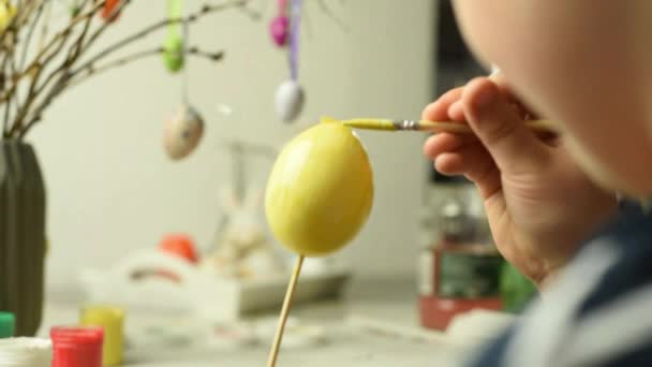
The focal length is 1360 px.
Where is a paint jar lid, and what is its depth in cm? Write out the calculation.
Location: (77, 336)
Edge pixels: (50, 336), (103, 336)
Size in the image = 103 − 50 = 53 px
Real size ≈ 2.9 cm
Distance = focal length × real size / size in the image = 1360 × 2.9 / 53 = 74.4 cm
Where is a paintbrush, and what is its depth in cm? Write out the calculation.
Location: (431, 126)
Edge pixels: (322, 119), (556, 130)
Size in the image = √((556 − 322)² + (130 − 119)²) = 234 px
Real size ≈ 10.7 cm
Distance = focal length × real size / size in the image = 1360 × 10.7 / 234 = 62.2 cm
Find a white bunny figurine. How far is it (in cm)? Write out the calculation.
Location: (243, 239)
Edge pixels: (232, 189), (247, 277)
Size in the image = √((247 − 232)² + (277 − 189)²) = 89 px
Real size ≈ 7.7 cm
Distance = focal length × real size / size in the image = 1360 × 7.7 / 89 = 117.7 cm
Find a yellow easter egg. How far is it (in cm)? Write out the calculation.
Location: (320, 190)
Edge pixels: (300, 253), (339, 123)
Size in the image = √((339 − 300)² + (253 − 123)²) = 136 px
Real size ≈ 6.3 cm
Distance = focal length × real size / size in the image = 1360 × 6.3 / 136 = 63.0 cm
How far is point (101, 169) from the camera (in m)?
1.224
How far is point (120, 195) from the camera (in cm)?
123.7
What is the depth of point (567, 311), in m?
0.475
